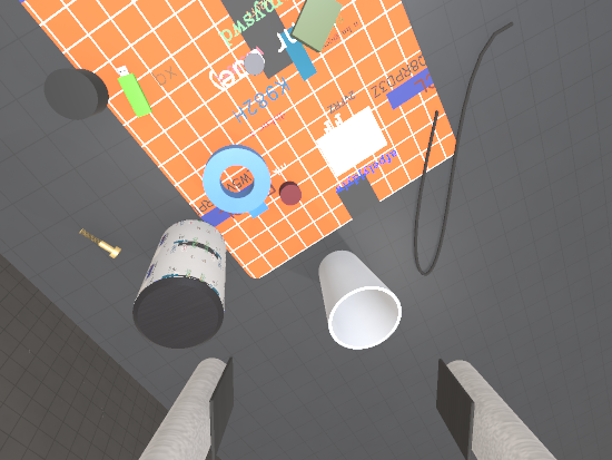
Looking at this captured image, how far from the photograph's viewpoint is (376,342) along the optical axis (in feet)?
1.181

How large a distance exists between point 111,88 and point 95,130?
41mm

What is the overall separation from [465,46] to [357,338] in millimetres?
301

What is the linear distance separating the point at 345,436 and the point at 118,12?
1.903ft

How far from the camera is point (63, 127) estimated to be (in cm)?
32.6

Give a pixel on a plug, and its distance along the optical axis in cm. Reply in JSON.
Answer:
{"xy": [134, 91], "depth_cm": 31.8}

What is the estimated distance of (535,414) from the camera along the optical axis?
613 mm

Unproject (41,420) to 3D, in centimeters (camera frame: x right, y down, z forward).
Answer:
(-43.8, 31.6, 61.3)

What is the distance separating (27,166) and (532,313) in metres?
0.619

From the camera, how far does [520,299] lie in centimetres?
50.2

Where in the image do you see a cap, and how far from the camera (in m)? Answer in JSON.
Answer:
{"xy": [289, 193], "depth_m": 0.369}

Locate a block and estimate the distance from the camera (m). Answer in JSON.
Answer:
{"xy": [316, 19], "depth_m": 0.311}

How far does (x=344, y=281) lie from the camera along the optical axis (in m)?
0.353

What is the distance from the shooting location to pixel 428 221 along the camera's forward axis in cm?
42.8

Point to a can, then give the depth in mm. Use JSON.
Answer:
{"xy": [184, 287], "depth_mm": 269}

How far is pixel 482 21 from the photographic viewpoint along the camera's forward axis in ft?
1.157

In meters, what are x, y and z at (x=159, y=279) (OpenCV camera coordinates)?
(-0.106, 0.036, 0.269)

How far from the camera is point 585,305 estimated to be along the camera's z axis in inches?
20.87

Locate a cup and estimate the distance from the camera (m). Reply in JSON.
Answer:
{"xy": [361, 309], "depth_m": 0.401}

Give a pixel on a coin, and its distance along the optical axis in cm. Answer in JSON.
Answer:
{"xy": [254, 64], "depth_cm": 32.9}
